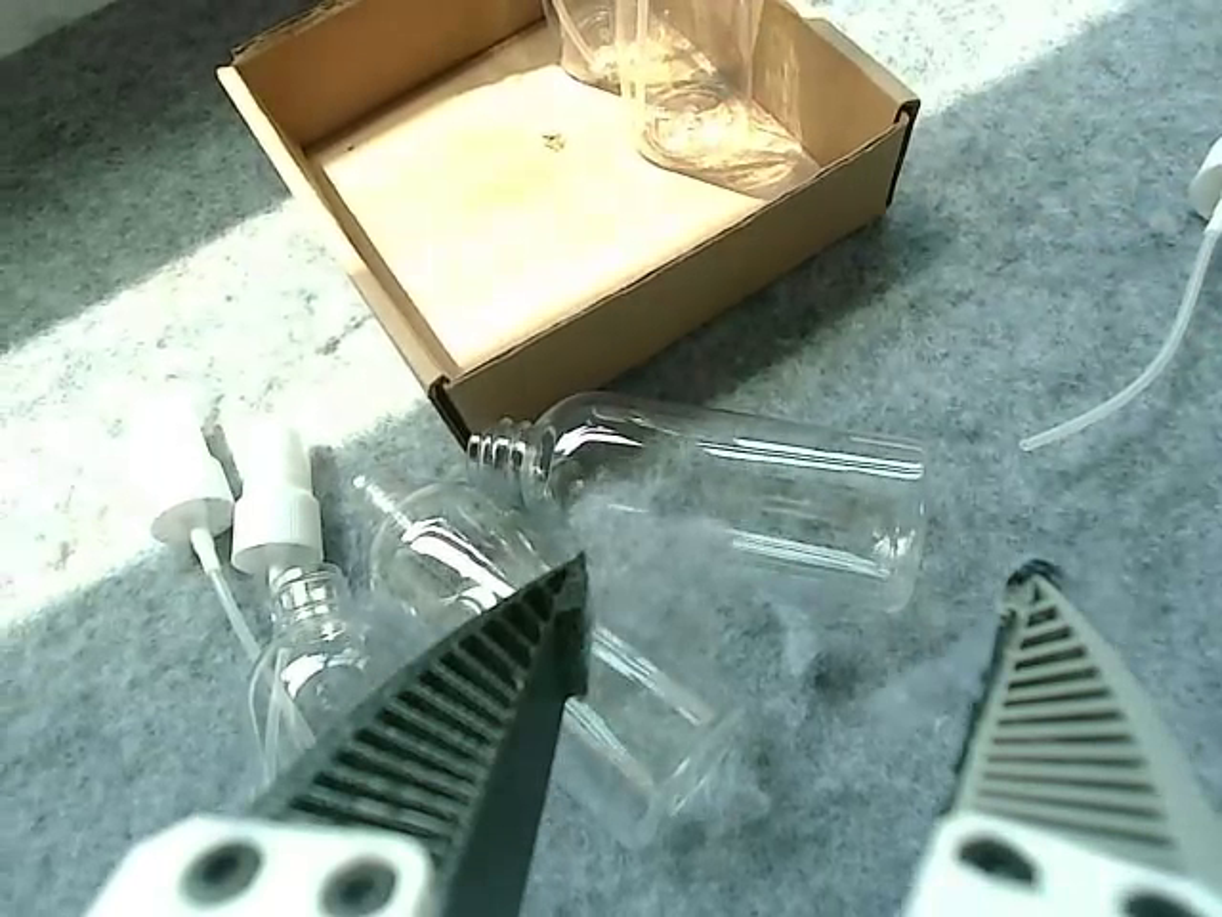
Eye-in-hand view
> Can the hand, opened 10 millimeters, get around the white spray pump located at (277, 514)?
No
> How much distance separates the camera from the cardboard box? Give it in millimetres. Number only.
284
